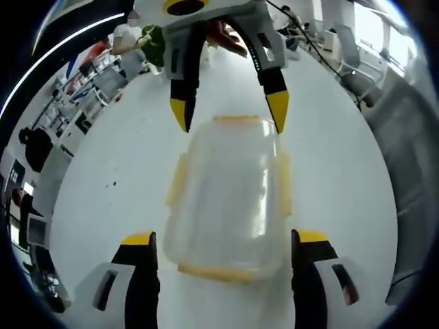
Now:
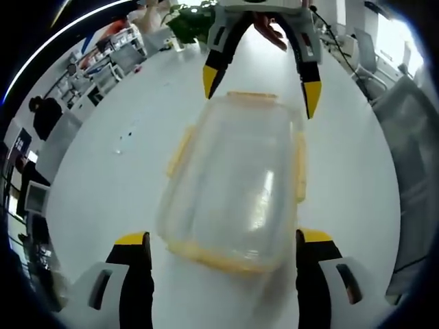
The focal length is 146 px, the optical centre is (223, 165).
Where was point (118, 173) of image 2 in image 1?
[113, 222]
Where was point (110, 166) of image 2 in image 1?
[104, 214]
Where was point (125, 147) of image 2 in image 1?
[115, 194]
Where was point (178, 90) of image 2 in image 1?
[157, 123]
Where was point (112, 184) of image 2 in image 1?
[110, 233]
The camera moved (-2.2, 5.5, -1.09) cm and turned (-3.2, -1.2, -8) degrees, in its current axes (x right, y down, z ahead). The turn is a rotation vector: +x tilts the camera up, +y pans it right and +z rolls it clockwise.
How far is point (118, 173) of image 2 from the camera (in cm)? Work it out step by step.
Same point in image 1: (113, 222)
Lens distortion: too large to triangulate
Depth ≈ 23.4 cm
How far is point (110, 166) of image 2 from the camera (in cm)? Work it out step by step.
Same point in image 1: (104, 214)
Lens distortion: too large to triangulate
Depth ≈ 25.0 cm
